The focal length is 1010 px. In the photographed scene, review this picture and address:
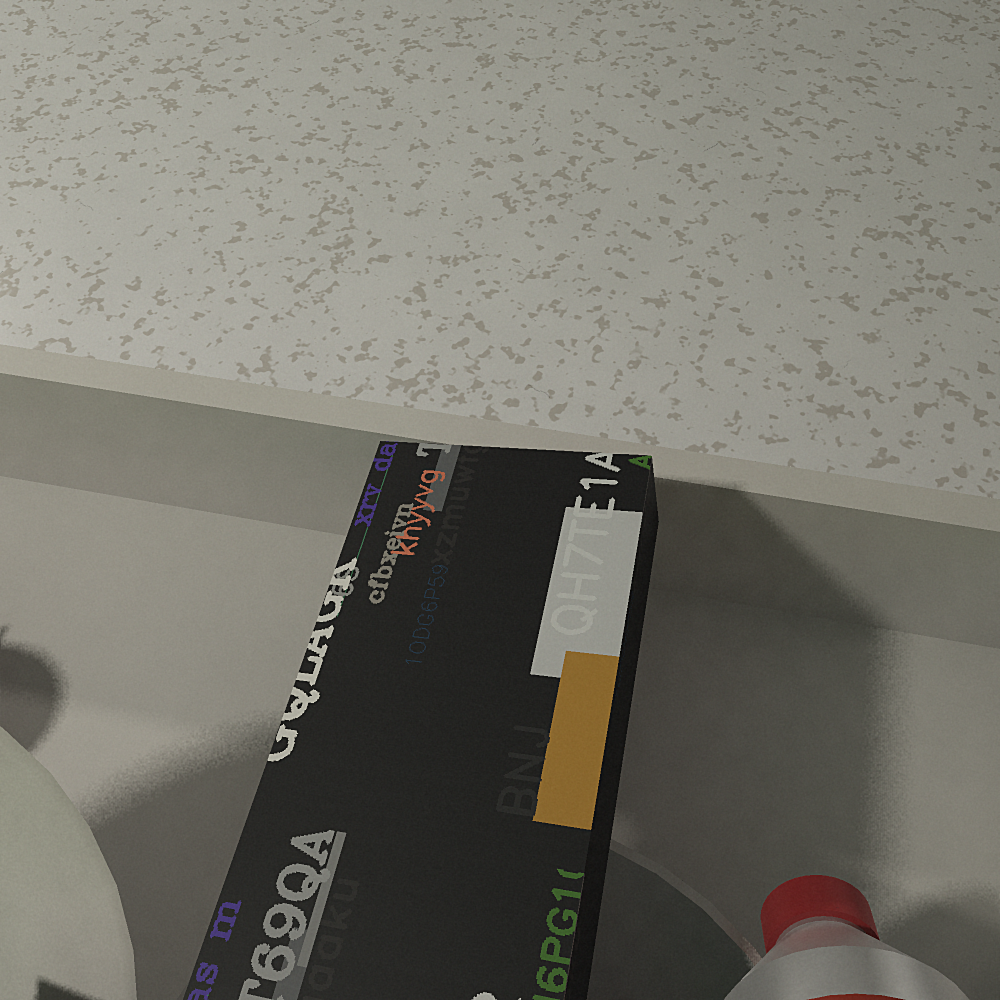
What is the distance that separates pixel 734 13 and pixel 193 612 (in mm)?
536

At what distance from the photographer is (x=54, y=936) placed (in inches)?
10.12

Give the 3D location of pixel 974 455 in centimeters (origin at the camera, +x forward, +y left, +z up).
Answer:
(44.9, -21.1, 2.0)

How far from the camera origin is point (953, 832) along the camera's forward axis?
34.7 centimetres

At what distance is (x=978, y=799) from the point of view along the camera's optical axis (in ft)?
1.161

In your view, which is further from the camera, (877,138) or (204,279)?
(877,138)

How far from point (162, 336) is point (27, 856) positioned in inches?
11.69

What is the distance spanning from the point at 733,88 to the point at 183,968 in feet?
1.829

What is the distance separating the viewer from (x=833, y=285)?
0.514 m

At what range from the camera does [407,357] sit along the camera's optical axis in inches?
19.15

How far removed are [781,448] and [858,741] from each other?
14.0 cm

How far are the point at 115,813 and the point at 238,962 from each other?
0.129 metres

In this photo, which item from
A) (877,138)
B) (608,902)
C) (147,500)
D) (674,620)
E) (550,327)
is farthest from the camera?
(877,138)

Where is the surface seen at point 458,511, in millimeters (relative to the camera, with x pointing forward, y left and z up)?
(314, 13, -4)

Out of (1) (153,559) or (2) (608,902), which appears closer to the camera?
(2) (608,902)

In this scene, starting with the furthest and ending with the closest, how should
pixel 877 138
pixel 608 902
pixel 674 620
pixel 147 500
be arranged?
1. pixel 877 138
2. pixel 147 500
3. pixel 674 620
4. pixel 608 902

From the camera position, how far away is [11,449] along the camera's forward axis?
16.61 inches

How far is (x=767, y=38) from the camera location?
2.143 feet

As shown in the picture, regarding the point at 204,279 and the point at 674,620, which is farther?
the point at 204,279

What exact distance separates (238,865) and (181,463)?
19.0 centimetres

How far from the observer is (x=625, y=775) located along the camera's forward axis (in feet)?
1.180

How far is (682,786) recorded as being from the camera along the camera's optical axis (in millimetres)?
357

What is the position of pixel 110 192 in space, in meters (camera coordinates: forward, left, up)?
(0.563, 0.218, 0.172)
